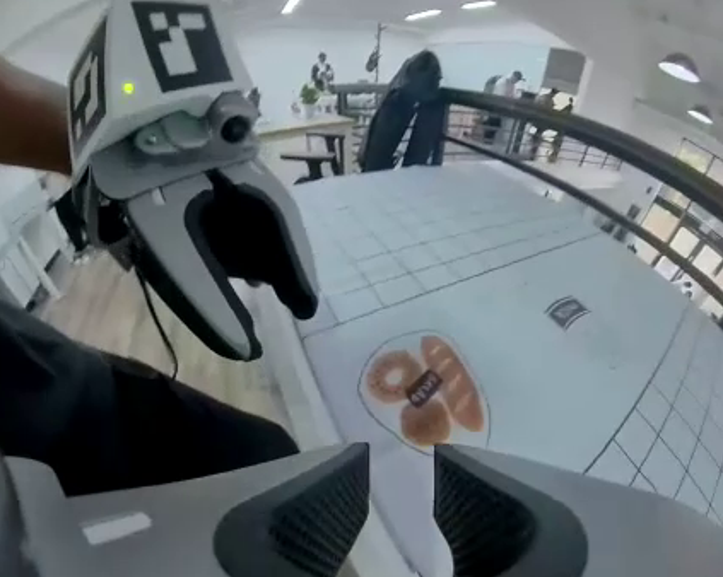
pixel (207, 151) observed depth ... 134 mm.
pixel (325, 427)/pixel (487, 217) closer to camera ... Pixel (325, 427).
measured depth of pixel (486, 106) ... 849 mm.
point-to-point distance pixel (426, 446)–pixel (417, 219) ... 445 mm.
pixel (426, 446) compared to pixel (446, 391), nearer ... Pixel (426, 446).
